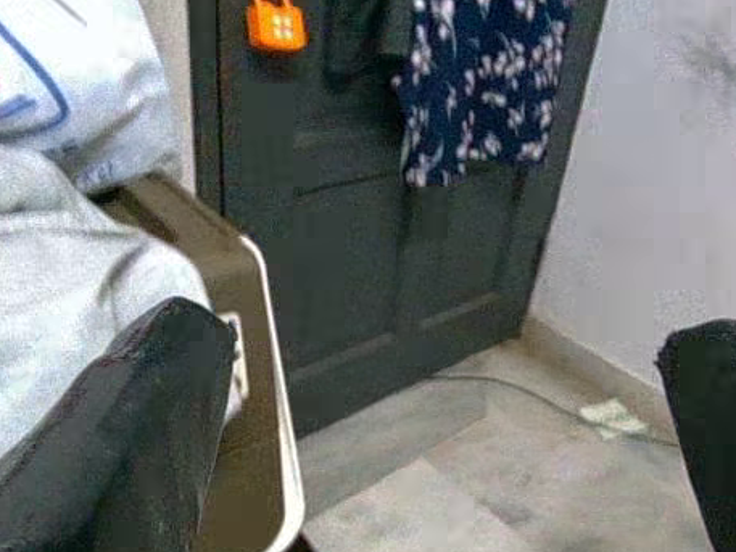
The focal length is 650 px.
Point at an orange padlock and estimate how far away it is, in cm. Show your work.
Position in the image: (276, 24)
Opposite edges: (247, 14), (301, 14)
Size in pixels = 301 − 247 = 54 px
Physical size ≈ 6.4 cm
Depth = focal length × physical size ÷ size in pixels = 650 × 6.4 ÷ 54 = 77.0 cm
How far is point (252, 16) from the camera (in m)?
0.743
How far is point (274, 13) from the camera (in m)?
0.745
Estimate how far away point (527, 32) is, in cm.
97.6
